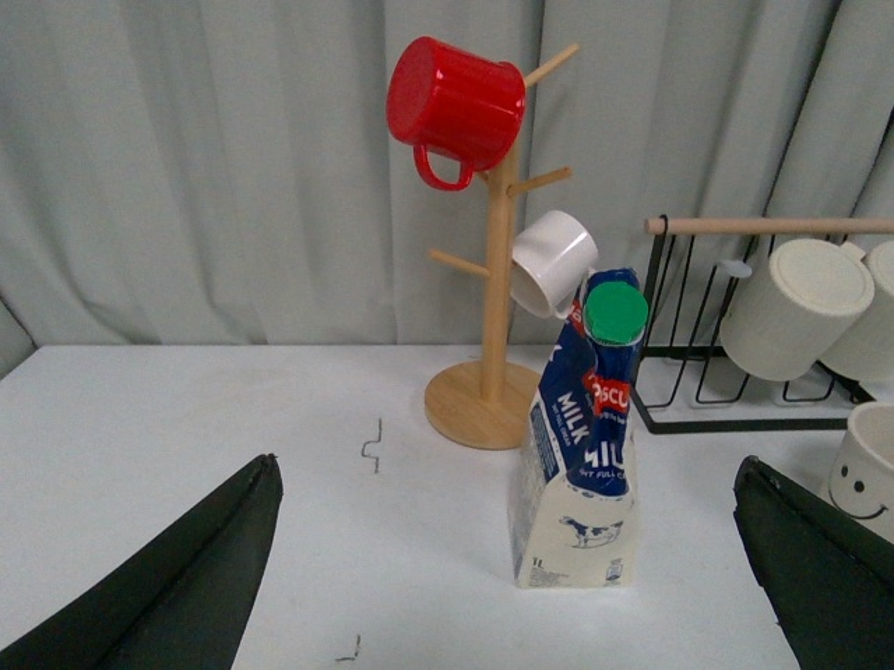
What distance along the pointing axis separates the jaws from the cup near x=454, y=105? 11.5 inches
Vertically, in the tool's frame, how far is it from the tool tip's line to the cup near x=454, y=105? 1.0 inches up
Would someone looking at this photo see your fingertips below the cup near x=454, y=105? yes
